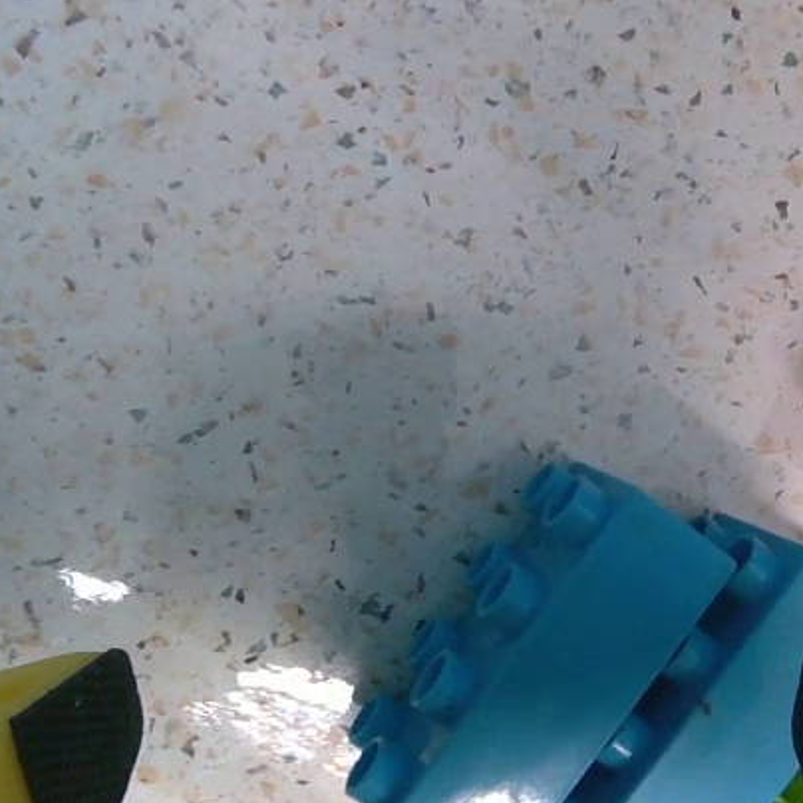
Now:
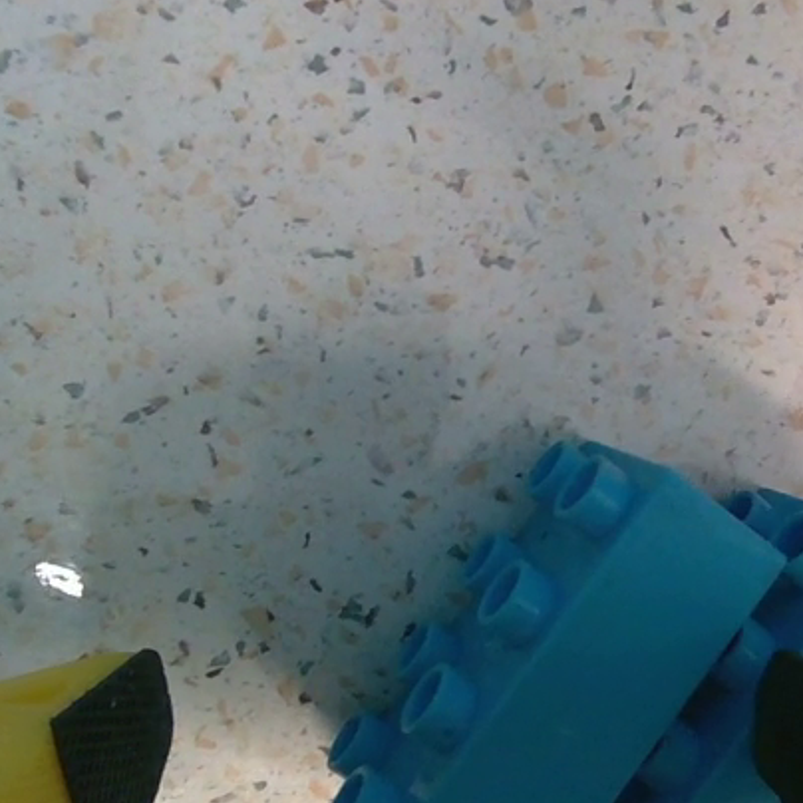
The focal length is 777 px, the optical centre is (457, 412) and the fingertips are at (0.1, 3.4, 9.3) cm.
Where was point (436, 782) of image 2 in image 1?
[440, 750]
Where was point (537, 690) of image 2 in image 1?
[525, 670]
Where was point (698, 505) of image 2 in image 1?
[662, 520]
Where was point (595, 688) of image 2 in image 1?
[573, 671]
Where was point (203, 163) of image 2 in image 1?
[249, 225]
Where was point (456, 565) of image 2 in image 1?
[460, 569]
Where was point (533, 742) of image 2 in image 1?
[522, 714]
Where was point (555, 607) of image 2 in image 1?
[541, 603]
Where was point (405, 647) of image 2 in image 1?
[416, 639]
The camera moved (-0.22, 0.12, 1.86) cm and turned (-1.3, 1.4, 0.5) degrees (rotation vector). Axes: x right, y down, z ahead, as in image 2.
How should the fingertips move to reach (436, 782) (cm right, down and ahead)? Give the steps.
In image 1: (440, 750)
Lens distortion: small
With the camera's turn undone = (440, 750) rotated by (1.3, -1.4, -0.5) degrees = (424, 730)
Shift in y = 730 - 782 = -52 px
Pixels from centre = 730 - 412 = 318 px
Depth = (focal length · move down - pixels from centre · move ahead) / shift = (777 · 0.12 - 318 · 1.86) / (-52) = (93.24 - 591.48) / (-52) = -498.24 / (-52) = 9.6 cm
Right of the camera = (x - centre x) · depth / focal length = (436 - 457) · 9.6 / 777 = -0.3 cm
Down from the camera = (y - centre y) · depth / focal length = (782 - 412) · 9.6 / 777 = 4.6 cm
Offset = (right, down, depth) - fingertips = (-0.3, 4.6, 9.6) - (0.1, 3.4, 9.3) = (-0.4, 1.2, 0.3) cm
Between the fingers? maybe
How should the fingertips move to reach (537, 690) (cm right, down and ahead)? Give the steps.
In image 1: (525, 670)
Lens distortion: small
With the camera's turn undone = (525, 670) rotated by (1.3, -1.4, -0.5) degrees = (508, 650)
Shift in y = 650 - 690 = -40 px
Pixels from centre = 650 - 412 = 238 px
Depth = (focal length · move down - pixels from centre · move ahead) / shift = (777 · 0.12 - 238 · 1.86) / (-40) = (93.24 - 442.68) / (-40) = -349.44 / (-40) = 8.7 cm
Right of the camera = (x - centre x) · depth / focal length = (537 - 457) · 8.7 / 777 = 0.9 cm
Down from the camera = (y - centre y) · depth / focal length = (690 - 412) · 8.7 / 777 = 3.1 cm
Offset = (right, down, depth) - fingertips = (0.9, 3.1, 8.7) - (0.1, 3.4, 9.3) = (0.8, -0.3, -0.6) cm
Between the fingers? yes
